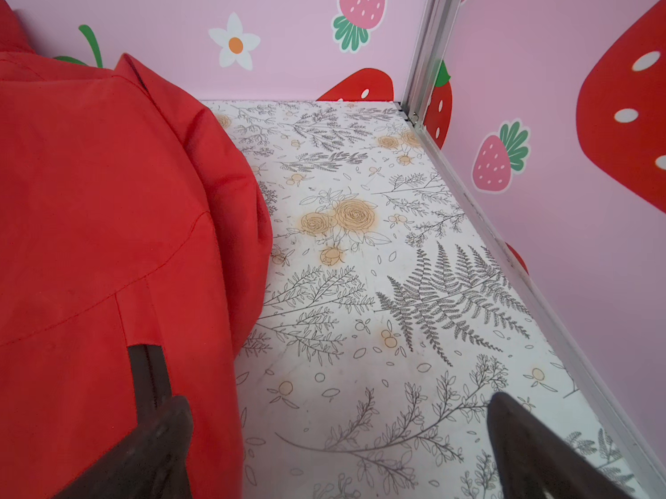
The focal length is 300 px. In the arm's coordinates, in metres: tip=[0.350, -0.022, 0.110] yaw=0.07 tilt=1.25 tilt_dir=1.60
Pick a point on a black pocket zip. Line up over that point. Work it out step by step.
Black pocket zip: at (149, 375)
Where the gripper would land: (319, 478)
Error right in the picture ≈ -0.094 m
Error up in the picture ≈ 0.035 m
Picture right, in the arm's axes = (cos(yaw), sin(yaw)) = (cos(0.07), sin(0.07)) = (0.998, 0.070)
Picture up, in the arm's axes = (-sin(yaw), cos(yaw)) = (-0.070, 0.998)
Move = error right * picture right + error up * picture up = -0.094 * (0.998, 0.070) + 0.035 * (-0.070, 0.998) = (-0.096, 0.028) m
Goal = tip + move = (0.350, -0.022) + (-0.096, 0.028) = (0.254, 0.006) m
Distance to move = sqrt((-0.096)^2 + 0.028^2) = 0.100 m
Already lined up (within 0.02 m)? 0.100 >= 0.02, so no
